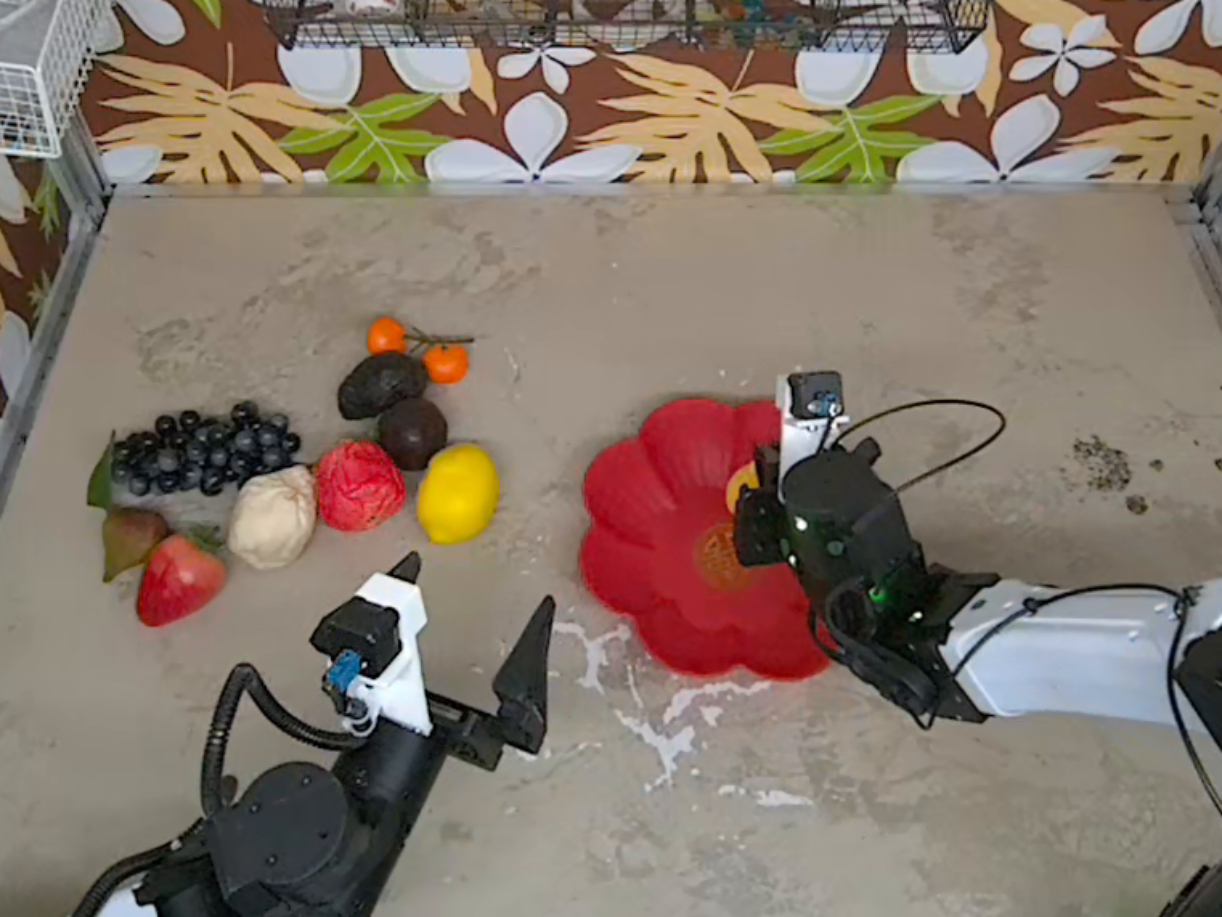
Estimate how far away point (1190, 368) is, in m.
1.099
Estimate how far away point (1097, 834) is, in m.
0.839
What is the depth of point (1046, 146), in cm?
122.9
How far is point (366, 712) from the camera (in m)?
0.628
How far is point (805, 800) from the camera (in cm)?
85.2
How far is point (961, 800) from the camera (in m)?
0.850
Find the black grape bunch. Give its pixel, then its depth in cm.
(183, 452), 97.4 cm
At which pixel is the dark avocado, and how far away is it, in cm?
(368, 384), 101.0 cm
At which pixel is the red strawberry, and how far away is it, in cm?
(182, 575), 91.0 cm
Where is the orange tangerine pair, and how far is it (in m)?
(447, 358), 1.061 m
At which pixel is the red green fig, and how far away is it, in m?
(129, 533), 0.934 m
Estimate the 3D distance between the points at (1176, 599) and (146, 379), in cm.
86.7
